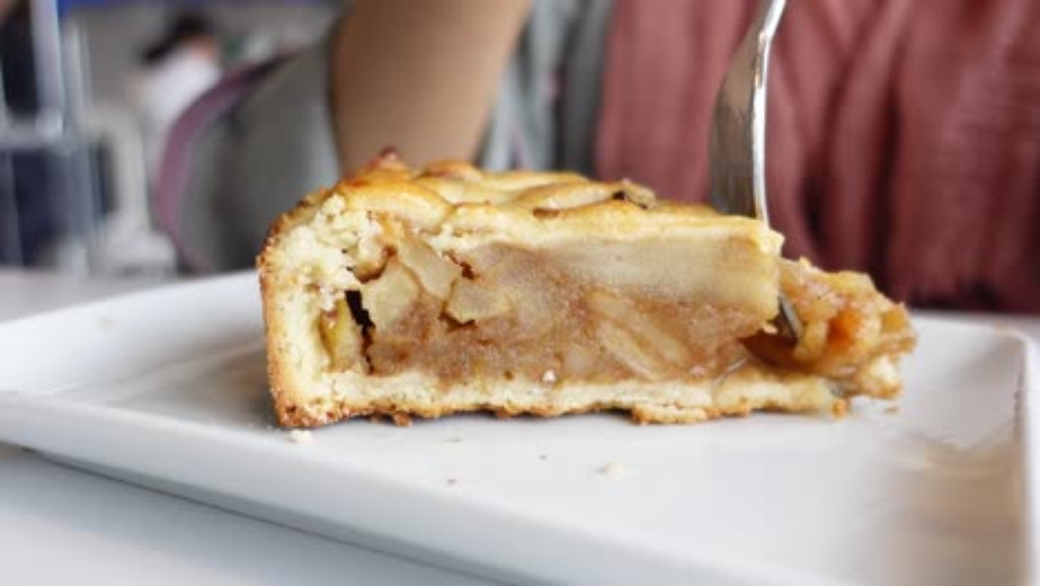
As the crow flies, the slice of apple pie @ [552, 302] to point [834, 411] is six centimetres.
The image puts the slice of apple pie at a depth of thirty centimetres.
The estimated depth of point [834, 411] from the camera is thirty centimetres.
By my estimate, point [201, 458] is twenty-seven centimetres from the camera.
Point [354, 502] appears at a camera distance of twenty-seven centimetres.
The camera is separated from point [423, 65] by forty-two centimetres.
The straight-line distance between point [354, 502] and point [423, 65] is eighteen centimetres.
